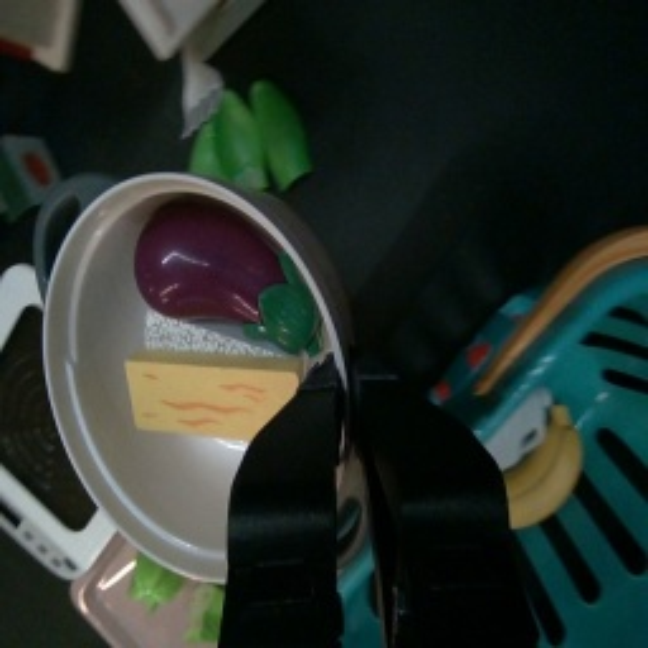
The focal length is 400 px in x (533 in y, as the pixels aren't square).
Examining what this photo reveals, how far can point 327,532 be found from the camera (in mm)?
71

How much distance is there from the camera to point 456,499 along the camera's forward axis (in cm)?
7.2

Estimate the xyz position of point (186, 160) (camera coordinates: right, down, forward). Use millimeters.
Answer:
(-90, -77, 253)

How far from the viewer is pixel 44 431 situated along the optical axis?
285 mm

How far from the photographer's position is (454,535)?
7.1 cm

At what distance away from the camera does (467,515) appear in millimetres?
71

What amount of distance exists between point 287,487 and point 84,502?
292 millimetres

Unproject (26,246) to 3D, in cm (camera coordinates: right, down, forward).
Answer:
(-19.3, -3.6, 25.4)

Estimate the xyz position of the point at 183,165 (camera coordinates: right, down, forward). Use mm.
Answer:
(-91, -75, 254)

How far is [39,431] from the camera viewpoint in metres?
0.285

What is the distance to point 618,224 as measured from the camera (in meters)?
0.250

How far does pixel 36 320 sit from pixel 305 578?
275mm

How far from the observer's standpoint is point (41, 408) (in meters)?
0.281

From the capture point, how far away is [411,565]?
0.071 metres
